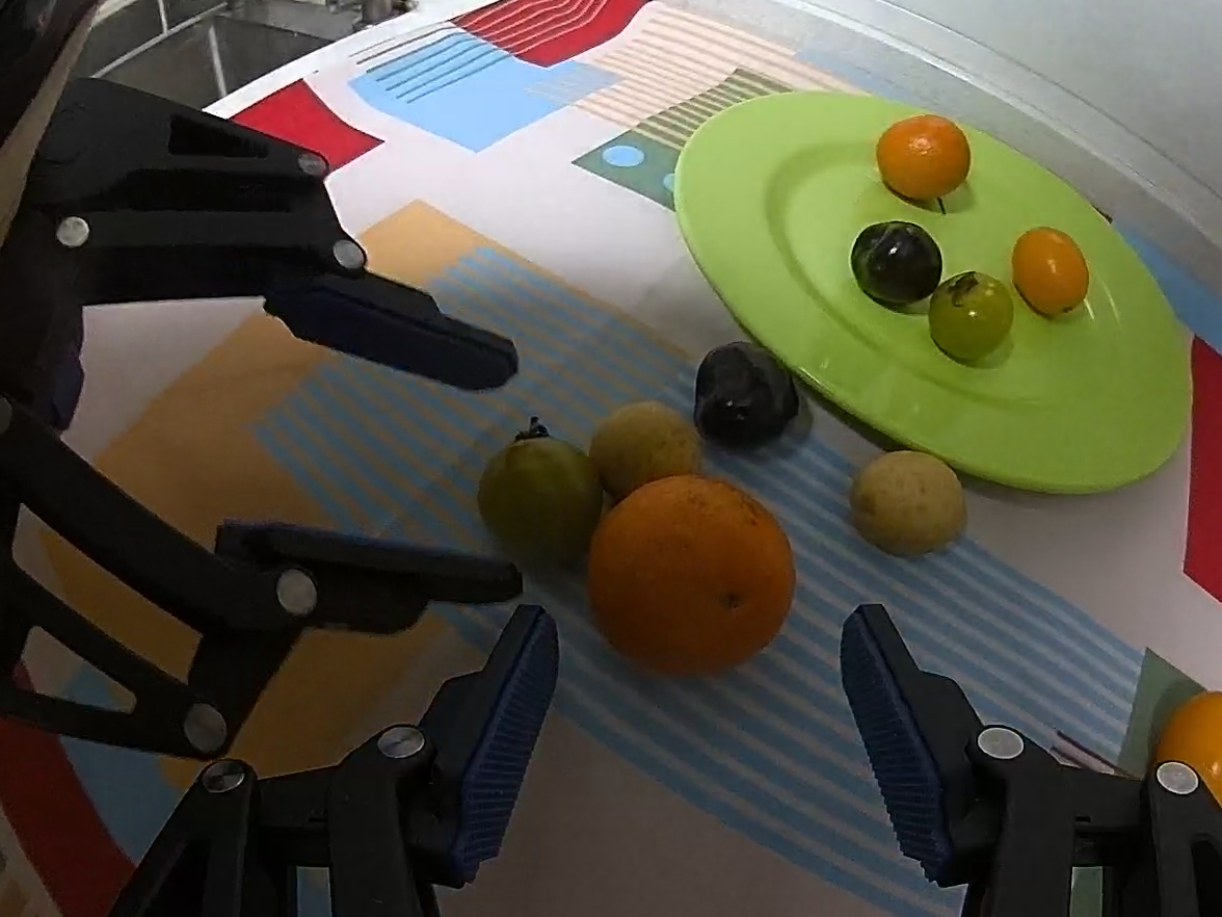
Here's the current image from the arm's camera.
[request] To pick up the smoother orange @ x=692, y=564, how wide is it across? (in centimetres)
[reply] About 4.0 centimetres, judging by the image.
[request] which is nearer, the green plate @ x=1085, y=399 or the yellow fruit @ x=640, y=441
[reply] Pretty sure it's the yellow fruit.
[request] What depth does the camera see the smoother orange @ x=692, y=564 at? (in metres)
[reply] Approximately 0.114 metres.
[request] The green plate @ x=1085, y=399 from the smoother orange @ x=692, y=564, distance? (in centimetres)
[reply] Straight line: 16.2 centimetres.
